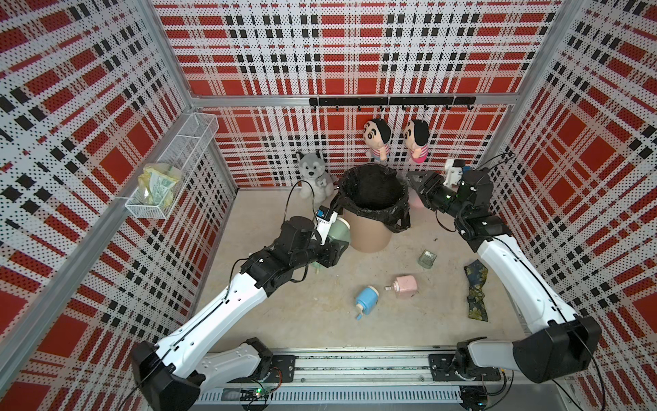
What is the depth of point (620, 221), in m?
0.604
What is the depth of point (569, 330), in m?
0.437
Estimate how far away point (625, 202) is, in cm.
59.5
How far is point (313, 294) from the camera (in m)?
0.903
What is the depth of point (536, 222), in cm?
86.7
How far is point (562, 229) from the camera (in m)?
0.766
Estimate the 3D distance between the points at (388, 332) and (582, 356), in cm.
51.3
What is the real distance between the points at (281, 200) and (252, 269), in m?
0.809
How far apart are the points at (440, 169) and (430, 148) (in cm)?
14.9
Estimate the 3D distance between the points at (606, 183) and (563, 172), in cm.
13.4
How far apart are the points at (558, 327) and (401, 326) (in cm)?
50.1
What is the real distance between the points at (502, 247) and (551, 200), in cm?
47.6
